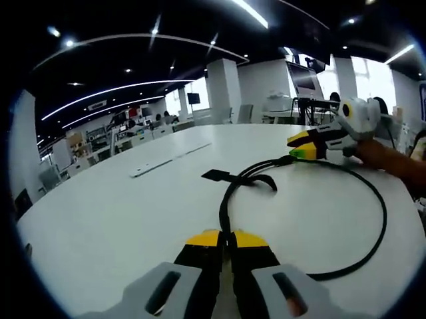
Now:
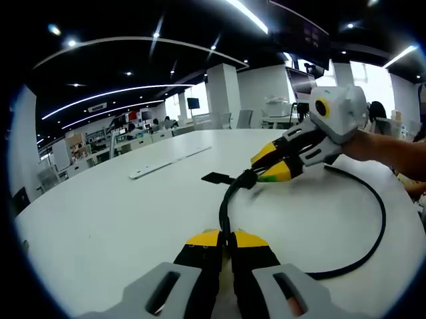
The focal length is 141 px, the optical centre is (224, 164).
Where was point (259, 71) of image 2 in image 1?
[260, 65]
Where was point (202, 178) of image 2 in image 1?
[202, 175]
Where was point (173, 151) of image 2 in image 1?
[173, 148]
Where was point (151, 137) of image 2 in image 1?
[152, 133]
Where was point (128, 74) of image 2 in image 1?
[127, 71]
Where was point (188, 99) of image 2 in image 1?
[188, 94]
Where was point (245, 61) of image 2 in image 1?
[246, 56]
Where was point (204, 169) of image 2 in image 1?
[204, 166]
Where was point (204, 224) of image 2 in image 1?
[204, 222]
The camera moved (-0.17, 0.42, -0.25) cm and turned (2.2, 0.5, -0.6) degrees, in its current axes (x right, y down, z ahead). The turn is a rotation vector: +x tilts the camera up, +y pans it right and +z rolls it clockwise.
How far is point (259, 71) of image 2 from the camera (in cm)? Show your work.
In image 1: (260, 65)
Lens distortion: too large to triangulate
Depth by eye ≈ 394.3 cm
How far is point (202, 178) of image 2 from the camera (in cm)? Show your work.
In image 1: (202, 175)
Lens distortion: small
Corrected for the turn = (202, 175) rotated by (-2.2, -0.5, 0.6) degrees = (201, 180)
Disparity in y = 180 − 178 = 2 px, too small to triangulate
Depth by eye ≈ 26.4 cm
